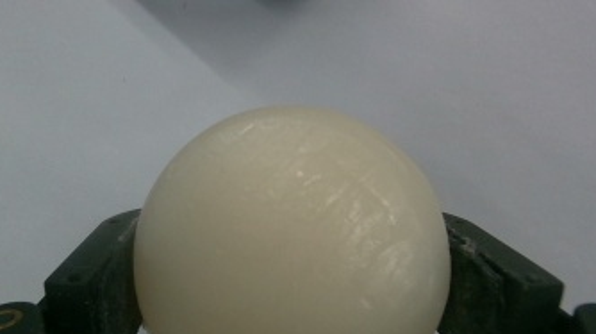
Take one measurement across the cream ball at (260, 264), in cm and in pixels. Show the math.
Actual size: about 6.5 cm
Edges: (134, 264), (448, 264)
Size in pixels = 448 - 134 = 314 px
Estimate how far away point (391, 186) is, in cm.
7.6
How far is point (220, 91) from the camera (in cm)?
15.4
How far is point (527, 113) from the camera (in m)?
0.14
